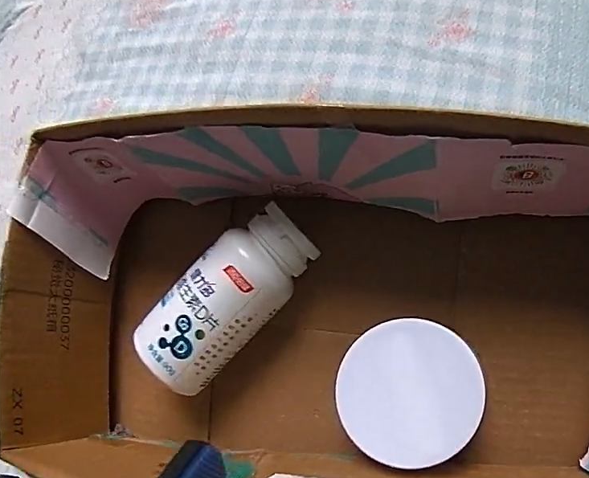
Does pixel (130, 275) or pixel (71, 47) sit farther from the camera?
Pixel (71, 47).

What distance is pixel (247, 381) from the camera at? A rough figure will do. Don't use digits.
Twenty-eight centimetres.

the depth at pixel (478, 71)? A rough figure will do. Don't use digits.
Twenty-seven centimetres.

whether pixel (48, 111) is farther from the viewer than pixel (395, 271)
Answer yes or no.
Yes.

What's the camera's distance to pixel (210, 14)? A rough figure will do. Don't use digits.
Thirty-five centimetres.

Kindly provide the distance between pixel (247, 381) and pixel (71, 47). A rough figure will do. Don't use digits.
Thirty-five centimetres.

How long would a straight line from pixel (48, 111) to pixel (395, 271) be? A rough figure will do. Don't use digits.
Thirty-four centimetres.

